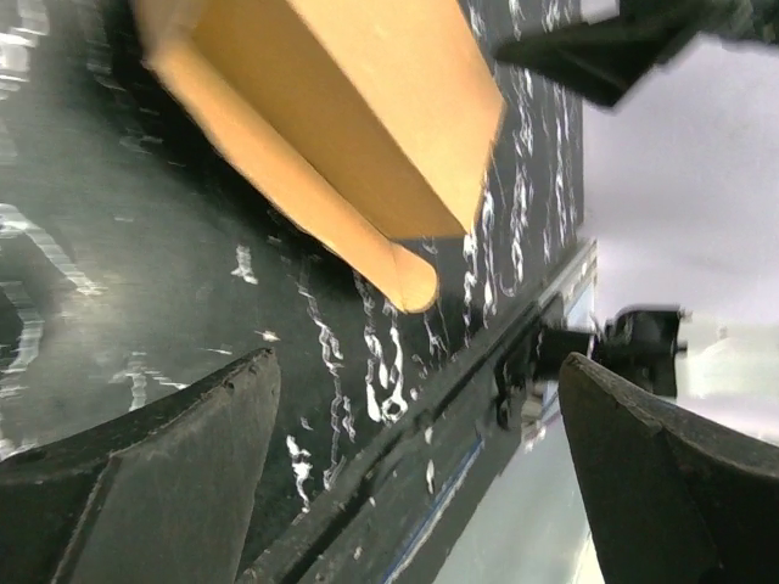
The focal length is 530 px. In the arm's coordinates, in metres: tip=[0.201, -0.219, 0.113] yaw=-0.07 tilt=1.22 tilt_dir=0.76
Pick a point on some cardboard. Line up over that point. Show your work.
Cardboard: pixel (336, 91)
Spot straight below the gripper: (183, 329)
Offset right in the image ≈ 0.034 m
Offset up in the image ≈ 0.089 m
Image right, in the arm's axes = (cos(yaw), sin(yaw)) = (cos(-0.07), sin(-0.07)) = (0.998, -0.070)
Image up, in the arm's axes = (-sin(yaw), cos(yaw)) = (0.070, 0.998)
Move = offset right × image right + offset up × image up = 0.034 × (0.998, -0.070) + 0.089 × (0.070, 0.998) = (0.040, 0.086) m
Target = tip + move = (0.201, -0.219) + (0.040, 0.086) = (0.241, -0.133) m
Distance to move = √(0.040² + 0.086²) = 0.095 m
Lined up already (within 0.02 m)? 0.095 ≥ 0.02, so no
